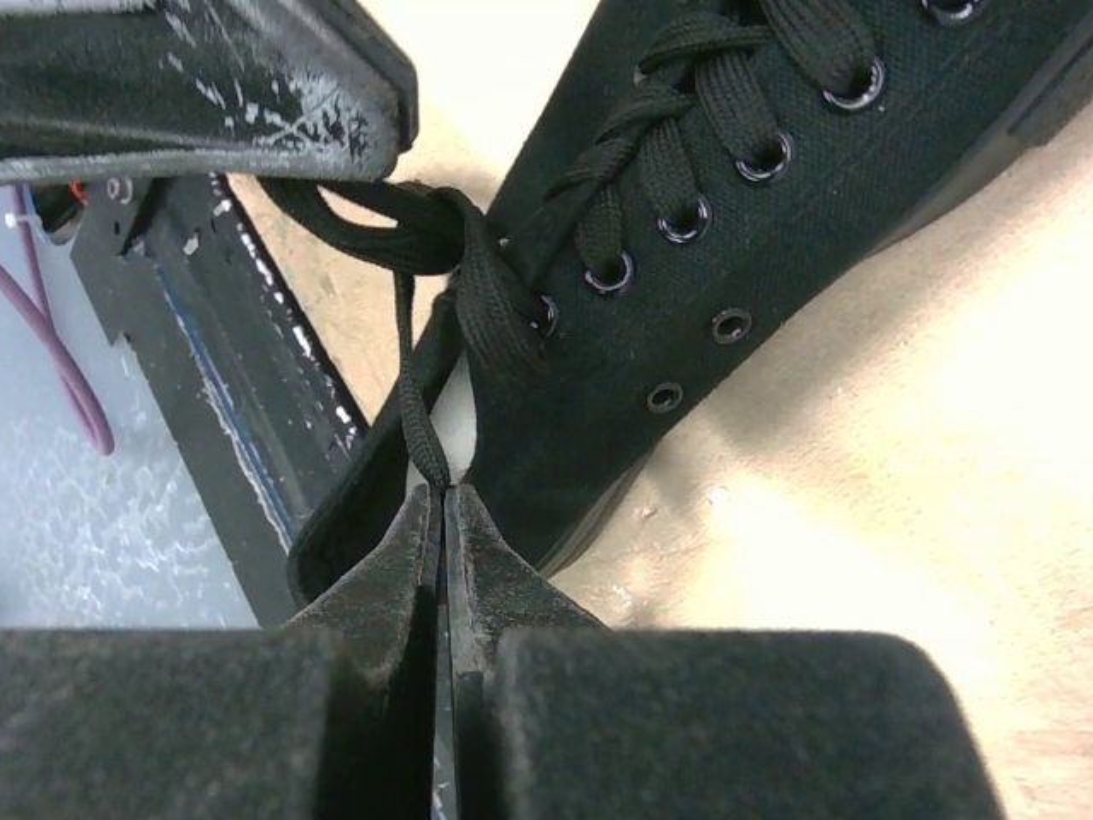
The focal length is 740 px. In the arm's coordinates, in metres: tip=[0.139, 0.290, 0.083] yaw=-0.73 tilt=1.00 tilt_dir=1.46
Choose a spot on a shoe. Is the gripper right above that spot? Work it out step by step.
Shoe: pixel (817, 118)
Where the gripper would land: (500, 482)
Offset right in the picture ~ 0.059 m
Offset up in the picture ~ 0.069 m
Picture right, in the arm's axes = (cos(yaw), sin(yaw)) = (cos(-0.73), sin(-0.73)) = (0.745, -0.667)
Picture up, in the arm's axes = (-sin(yaw), cos(yaw)) = (0.667, 0.745)
Move = offset right * picture right + offset up * picture up = 0.059 * (0.745, -0.667) + 0.069 * (0.667, 0.745) = (0.090, 0.012) m
Goal = tip + move = (0.139, 0.290) + (0.090, 0.012) = (0.229, 0.302) m
Distance to move = sqrt(0.090**2 + 0.012**2) = 0.091 m
Lined up (within 0.02 m)? 0.091 >= 0.02, so no
